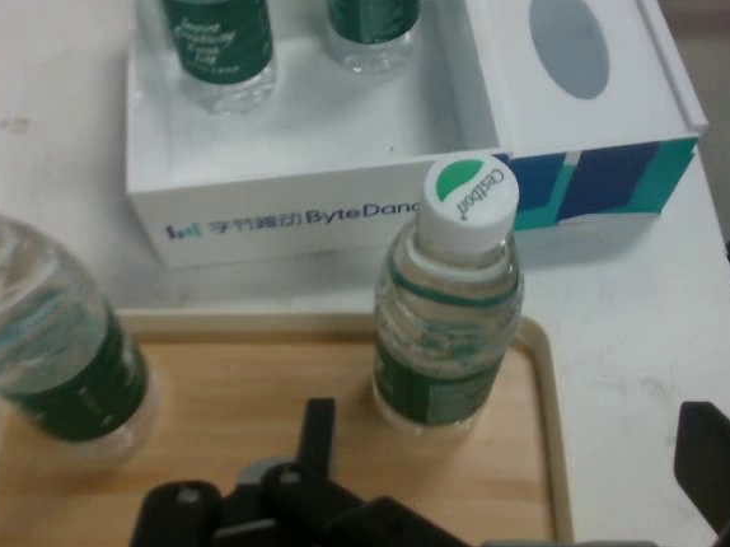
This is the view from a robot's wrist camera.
Query: What is the distance between the camera and the spot at (304, 186)? Use m.
Result: 0.398 m
Query: distance camera the spot at (319, 129)
Use m.
Result: 0.497 m
Query: Depth of the spot at (241, 339) from the viewer? Use m.
Result: 0.429 m
